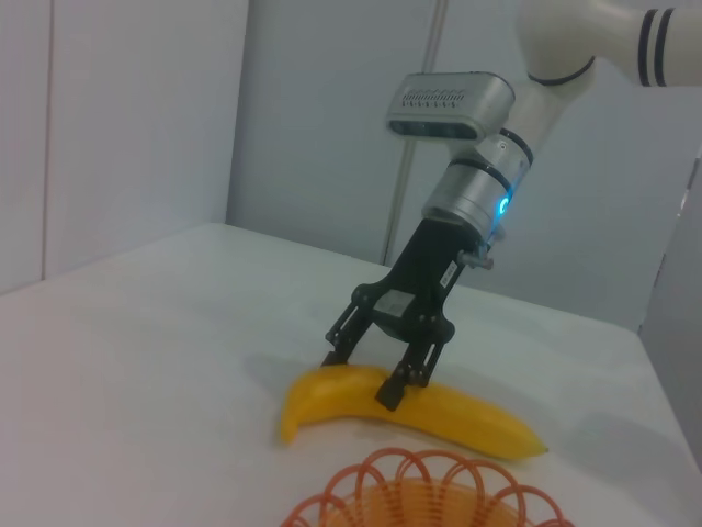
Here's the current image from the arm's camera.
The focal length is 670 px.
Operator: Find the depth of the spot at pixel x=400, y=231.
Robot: 938 mm
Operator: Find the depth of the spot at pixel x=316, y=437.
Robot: 481 mm
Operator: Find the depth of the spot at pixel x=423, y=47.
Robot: 862 mm
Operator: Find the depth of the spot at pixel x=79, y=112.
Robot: 643 mm
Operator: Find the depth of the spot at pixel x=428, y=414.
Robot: 491 mm
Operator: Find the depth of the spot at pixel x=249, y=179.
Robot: 978 mm
